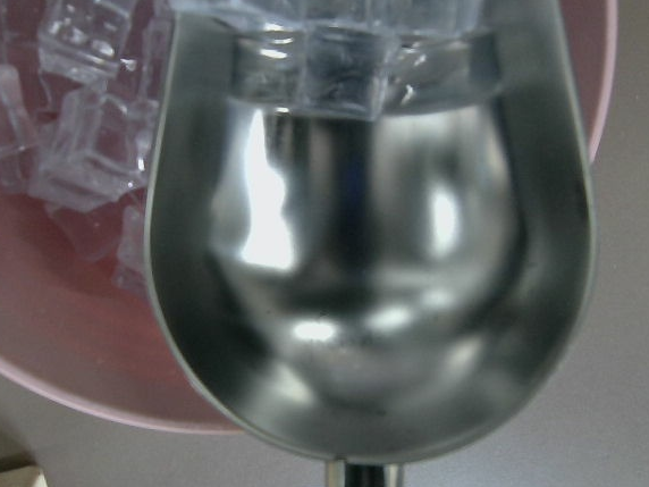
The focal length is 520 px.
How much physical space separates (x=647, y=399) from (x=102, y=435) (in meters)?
0.292

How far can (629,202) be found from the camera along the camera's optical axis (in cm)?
27.3

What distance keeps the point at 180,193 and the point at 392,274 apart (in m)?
0.059

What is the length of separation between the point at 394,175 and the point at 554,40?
52mm

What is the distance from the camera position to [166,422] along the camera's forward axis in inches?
5.68

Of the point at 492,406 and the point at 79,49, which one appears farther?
the point at 79,49

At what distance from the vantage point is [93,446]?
237mm

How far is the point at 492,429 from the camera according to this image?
0.408 ft

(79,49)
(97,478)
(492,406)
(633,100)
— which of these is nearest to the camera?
(492,406)

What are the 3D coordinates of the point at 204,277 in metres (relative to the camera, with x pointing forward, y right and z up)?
(0.134, -0.031, -0.009)

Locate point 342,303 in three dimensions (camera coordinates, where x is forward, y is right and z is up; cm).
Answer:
(14.1, 0.5, -1.6)

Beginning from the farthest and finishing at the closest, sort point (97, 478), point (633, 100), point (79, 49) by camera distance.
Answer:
1. point (633, 100)
2. point (97, 478)
3. point (79, 49)

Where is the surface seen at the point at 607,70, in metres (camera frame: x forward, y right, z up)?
(0.151, 0.081, 0.050)

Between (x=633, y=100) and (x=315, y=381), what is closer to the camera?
(x=315, y=381)

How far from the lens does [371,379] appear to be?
13.1 centimetres

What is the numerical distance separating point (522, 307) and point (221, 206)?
0.269ft

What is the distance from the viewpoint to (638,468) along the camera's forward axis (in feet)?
1.032

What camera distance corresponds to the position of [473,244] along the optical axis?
0.469ft

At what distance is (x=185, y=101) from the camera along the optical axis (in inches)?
5.08

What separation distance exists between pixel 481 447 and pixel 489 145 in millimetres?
201

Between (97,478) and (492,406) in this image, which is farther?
(97,478)

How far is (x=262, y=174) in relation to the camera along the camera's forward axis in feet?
0.468

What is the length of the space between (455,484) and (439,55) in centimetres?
23.7
